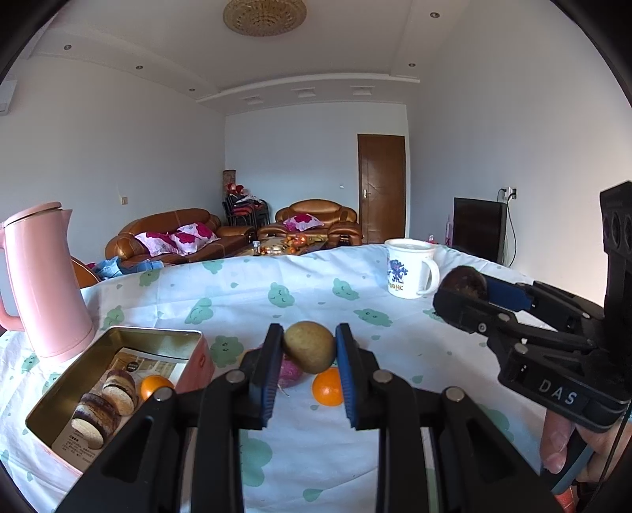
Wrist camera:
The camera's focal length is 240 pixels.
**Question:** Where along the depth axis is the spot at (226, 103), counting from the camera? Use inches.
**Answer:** about 135.9 in

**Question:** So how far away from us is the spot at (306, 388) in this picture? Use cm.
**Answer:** about 22.3 cm

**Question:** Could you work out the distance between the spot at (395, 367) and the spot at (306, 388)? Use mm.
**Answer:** about 102 mm

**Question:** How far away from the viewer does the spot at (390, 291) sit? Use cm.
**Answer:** about 44.4 cm

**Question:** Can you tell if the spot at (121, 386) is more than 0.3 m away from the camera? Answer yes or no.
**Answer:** no

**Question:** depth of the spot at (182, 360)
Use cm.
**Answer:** about 25.2 cm

